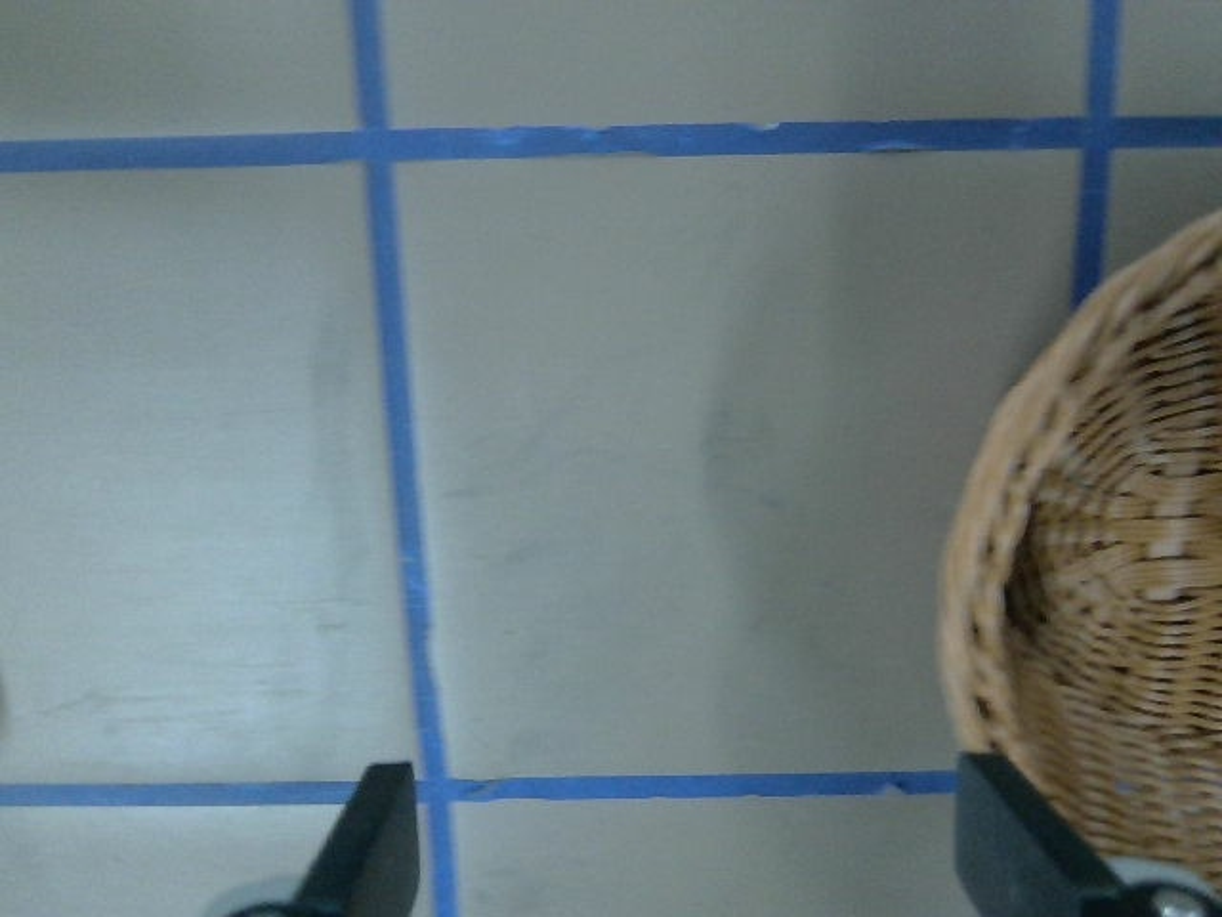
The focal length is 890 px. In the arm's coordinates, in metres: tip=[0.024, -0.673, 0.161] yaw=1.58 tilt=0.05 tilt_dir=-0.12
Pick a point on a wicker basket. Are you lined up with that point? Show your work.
Wicker basket: pixel (1083, 554)
Where the gripper would land: (651, 544)
Error right in the image: about 0.150 m
Error up in the image: about -0.003 m
Image right, in the arm's axes = (cos(yaw), sin(yaw)) = (cos(1.58), sin(1.58)) = (-0.009, 1.000)
Image up, in the arm's axes = (-sin(yaw), cos(yaw)) = (-1.000, -0.009)
Move = error right * image right + error up * image up = 0.150 * (-0.009, 1.000) + (-0.003) * (-1.000, -0.009) = (0.002, 0.150) m
Target = tip + move = (0.024, -0.673) + (0.002, 0.150) = (0.026, -0.523) m
Distance to move = sqrt(0.002^2 + 0.150^2) = 0.150 m
Lined up (within 0.02 m)? 0.150 >= 0.02, so no
